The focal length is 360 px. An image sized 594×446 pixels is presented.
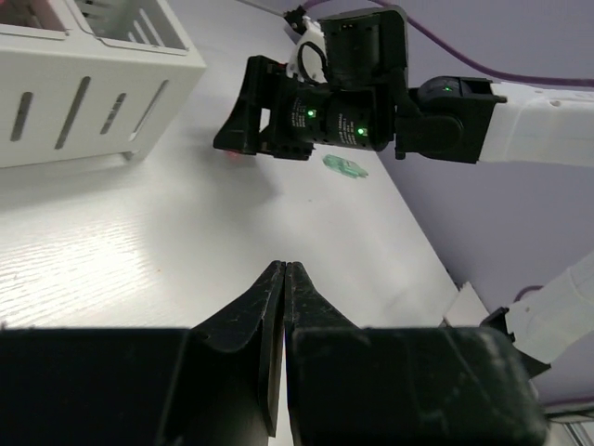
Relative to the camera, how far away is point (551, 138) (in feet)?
0.980

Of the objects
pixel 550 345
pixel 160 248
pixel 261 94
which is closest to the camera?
pixel 160 248

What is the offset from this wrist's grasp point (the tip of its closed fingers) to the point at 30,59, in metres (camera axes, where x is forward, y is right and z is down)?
(0.046, -0.141, -0.108)

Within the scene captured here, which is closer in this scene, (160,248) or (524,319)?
(160,248)

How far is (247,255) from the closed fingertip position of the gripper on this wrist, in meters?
0.259

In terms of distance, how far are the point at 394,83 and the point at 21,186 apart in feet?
1.025

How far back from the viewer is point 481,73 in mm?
686

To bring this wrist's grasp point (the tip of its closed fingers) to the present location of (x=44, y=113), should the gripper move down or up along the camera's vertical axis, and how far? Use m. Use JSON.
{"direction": "up", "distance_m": 0.091}

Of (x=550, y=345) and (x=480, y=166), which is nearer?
(x=550, y=345)

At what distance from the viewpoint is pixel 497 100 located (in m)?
0.296

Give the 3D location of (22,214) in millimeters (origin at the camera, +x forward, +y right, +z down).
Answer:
(271, -209, -11)

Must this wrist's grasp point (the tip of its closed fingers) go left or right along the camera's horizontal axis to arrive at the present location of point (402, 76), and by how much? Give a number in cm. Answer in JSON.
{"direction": "right", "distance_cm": 9.3}

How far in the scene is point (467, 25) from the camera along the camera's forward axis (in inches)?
26.81

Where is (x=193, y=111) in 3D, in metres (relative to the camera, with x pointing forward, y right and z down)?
(0.451, -0.132, -0.145)

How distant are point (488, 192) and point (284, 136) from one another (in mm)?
519

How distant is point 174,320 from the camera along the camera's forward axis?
1.028 ft

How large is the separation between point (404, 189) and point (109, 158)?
25.12 inches

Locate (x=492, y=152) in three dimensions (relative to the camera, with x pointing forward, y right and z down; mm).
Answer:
(316, 169, -66)

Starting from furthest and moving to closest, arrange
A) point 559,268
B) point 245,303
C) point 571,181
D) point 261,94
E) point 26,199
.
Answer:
point 559,268 → point 571,181 → point 261,94 → point 26,199 → point 245,303

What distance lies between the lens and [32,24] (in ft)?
0.738

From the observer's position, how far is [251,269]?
1.303 feet

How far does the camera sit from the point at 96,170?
32.7 cm

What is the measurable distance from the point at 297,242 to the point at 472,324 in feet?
1.461

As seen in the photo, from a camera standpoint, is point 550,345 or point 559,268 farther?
point 559,268

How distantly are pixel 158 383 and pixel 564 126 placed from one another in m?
0.358

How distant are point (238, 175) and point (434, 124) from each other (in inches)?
9.46

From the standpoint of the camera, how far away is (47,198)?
0.288m
